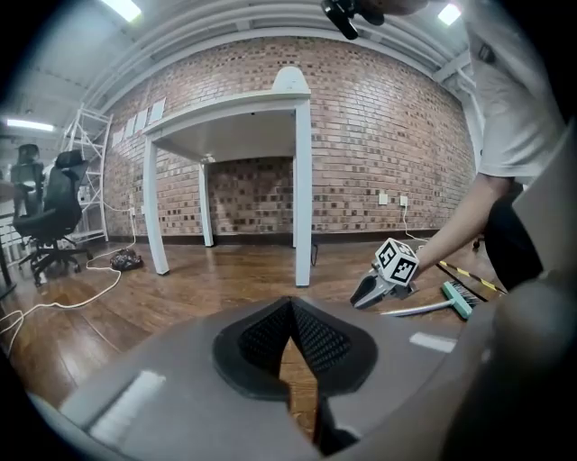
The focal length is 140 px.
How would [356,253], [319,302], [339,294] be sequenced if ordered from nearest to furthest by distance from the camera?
[319,302], [339,294], [356,253]

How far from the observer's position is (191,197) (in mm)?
1030

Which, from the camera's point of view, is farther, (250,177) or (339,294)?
(250,177)

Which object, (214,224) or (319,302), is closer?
(319,302)

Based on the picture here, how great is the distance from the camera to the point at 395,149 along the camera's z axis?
96.0 cm

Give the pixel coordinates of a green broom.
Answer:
(425, 307)

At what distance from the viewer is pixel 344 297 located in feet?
1.447

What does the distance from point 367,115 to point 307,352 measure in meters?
1.557

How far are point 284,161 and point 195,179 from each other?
77.8 centimetres

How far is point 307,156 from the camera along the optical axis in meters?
0.430

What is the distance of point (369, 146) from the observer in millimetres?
961

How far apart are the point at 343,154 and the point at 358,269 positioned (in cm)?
89.2

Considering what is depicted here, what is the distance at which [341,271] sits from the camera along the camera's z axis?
63.3 centimetres

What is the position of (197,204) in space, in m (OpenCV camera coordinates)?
(-0.778, -0.219, 1.042)

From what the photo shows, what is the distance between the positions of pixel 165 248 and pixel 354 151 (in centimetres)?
186.3

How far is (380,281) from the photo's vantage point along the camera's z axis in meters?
0.288

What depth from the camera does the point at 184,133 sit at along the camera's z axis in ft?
1.507

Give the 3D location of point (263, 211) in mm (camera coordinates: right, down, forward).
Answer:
(-192, -151, 1058)
